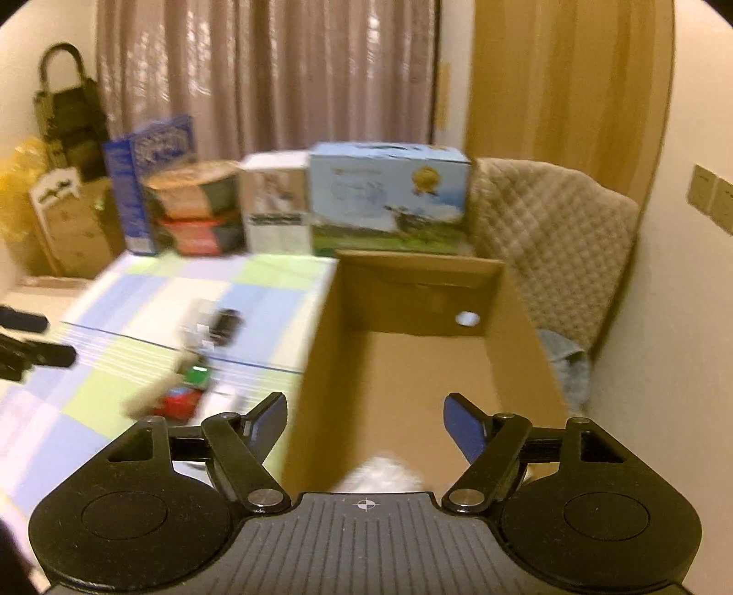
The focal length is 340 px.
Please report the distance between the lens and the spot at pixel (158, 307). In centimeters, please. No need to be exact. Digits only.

53

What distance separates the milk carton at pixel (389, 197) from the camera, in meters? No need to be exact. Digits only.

0.57

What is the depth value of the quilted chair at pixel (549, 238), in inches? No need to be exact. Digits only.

26

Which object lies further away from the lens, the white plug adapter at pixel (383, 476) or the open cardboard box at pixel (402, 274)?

open cardboard box

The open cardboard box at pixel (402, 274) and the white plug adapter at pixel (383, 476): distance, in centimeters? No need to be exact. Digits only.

24

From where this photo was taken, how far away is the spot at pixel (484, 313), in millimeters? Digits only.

456

